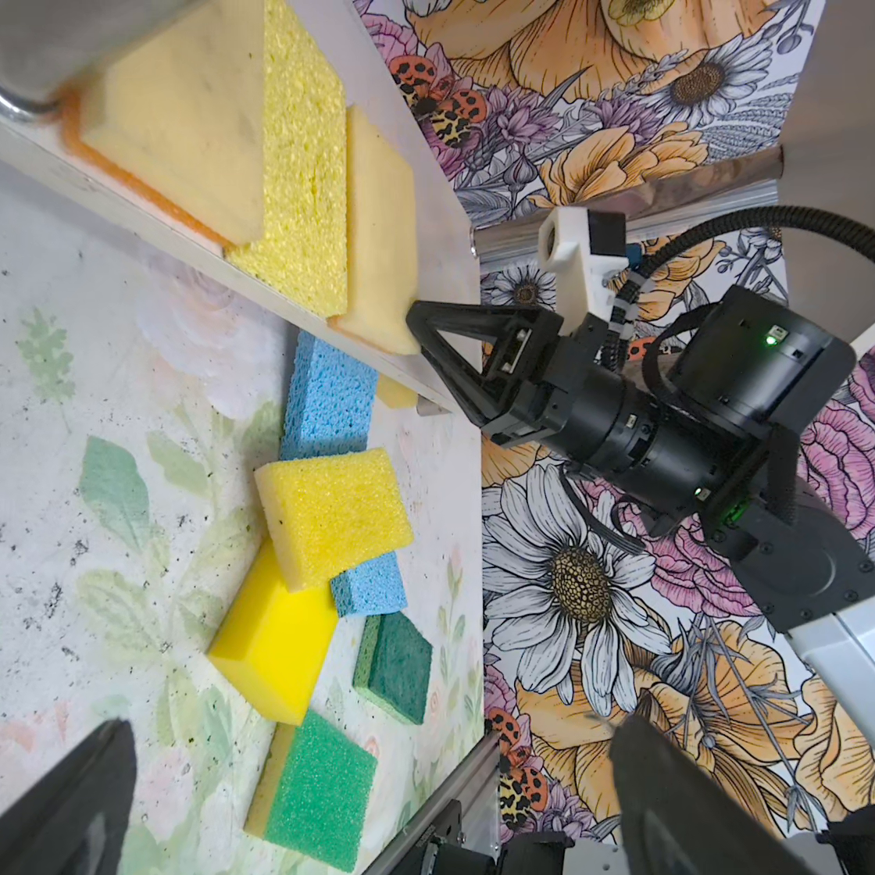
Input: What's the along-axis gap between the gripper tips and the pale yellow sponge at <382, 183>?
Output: 28.4 centimeters
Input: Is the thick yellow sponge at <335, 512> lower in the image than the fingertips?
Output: no
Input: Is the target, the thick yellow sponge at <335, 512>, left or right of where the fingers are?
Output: left
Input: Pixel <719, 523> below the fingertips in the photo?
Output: no
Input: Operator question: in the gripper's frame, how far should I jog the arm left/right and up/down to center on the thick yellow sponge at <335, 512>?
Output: 2.7 centimeters left, 9.0 centimeters down
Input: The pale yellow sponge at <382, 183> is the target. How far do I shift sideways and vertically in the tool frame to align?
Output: 0.2 centimeters right, 8.1 centimeters up
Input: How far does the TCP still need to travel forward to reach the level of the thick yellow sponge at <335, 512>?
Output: 21.4 centimeters
